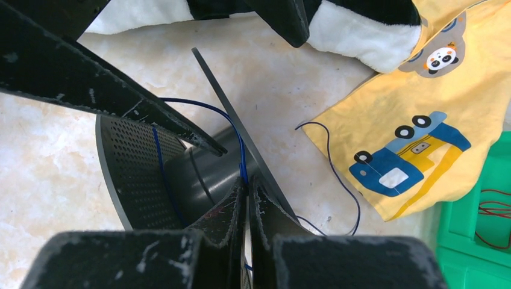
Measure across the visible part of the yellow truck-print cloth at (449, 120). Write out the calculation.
True size: about 13.1 cm
Endpoints: (405, 61), (482, 165)
Apparent size = sqrt((482 - 405)^2 + (165 - 61)^2) = 129 px
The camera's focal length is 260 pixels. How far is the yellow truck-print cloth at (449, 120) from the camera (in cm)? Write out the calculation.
Depth = focal length * true size / apparent size = 260 * 13.1 / 129 = 26.4 cm
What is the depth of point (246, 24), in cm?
33.5
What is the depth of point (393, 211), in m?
0.250
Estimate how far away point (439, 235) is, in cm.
26.4
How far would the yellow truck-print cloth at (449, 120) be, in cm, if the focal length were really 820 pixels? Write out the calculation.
Depth = focal length * true size / apparent size = 820 * 13.1 / 129 = 83.3 cm
